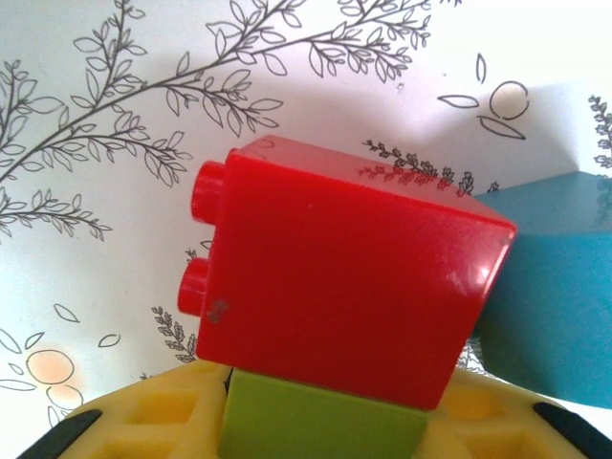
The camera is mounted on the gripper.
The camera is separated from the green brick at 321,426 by 6.0cm.
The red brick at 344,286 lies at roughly 5.2cm from the camera.
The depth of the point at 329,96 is 7.3cm.
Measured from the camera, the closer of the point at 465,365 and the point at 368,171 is the point at 368,171.
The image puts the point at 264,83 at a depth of 7.2cm.
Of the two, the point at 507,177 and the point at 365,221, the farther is the point at 507,177.
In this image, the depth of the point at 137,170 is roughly 7.9cm.
